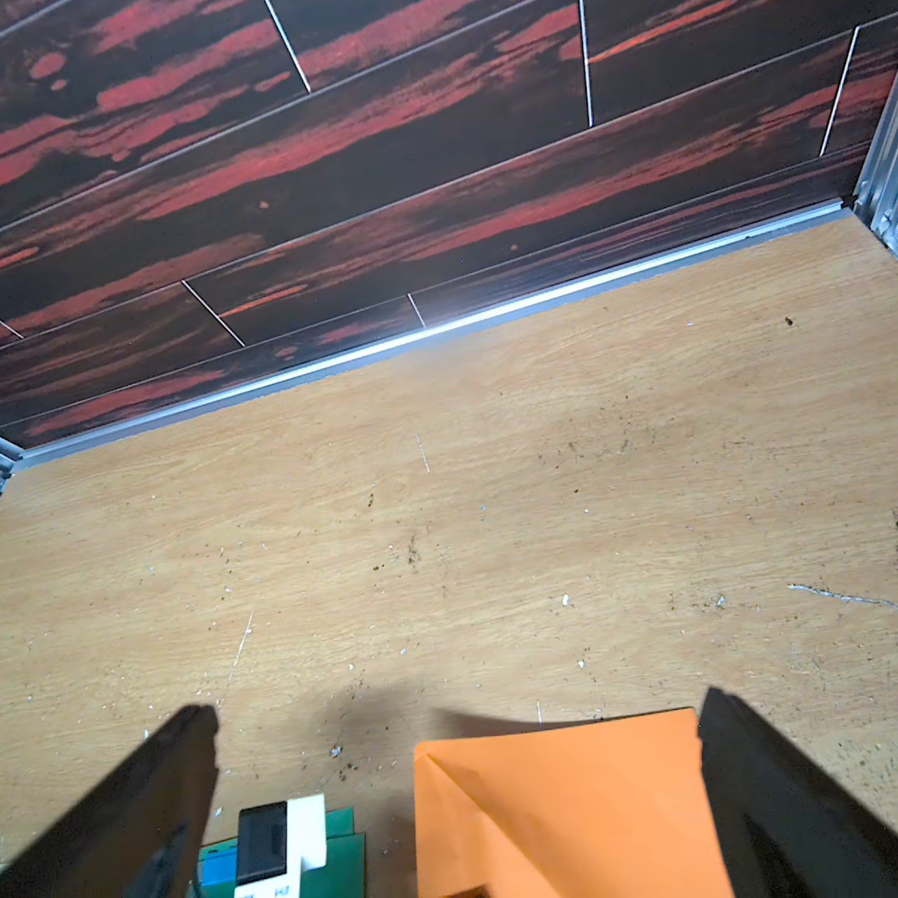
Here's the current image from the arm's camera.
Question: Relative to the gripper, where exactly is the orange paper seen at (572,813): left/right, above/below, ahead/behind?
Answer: Right by 8.0 cm, down by 26.0 cm, forward by 13.1 cm.

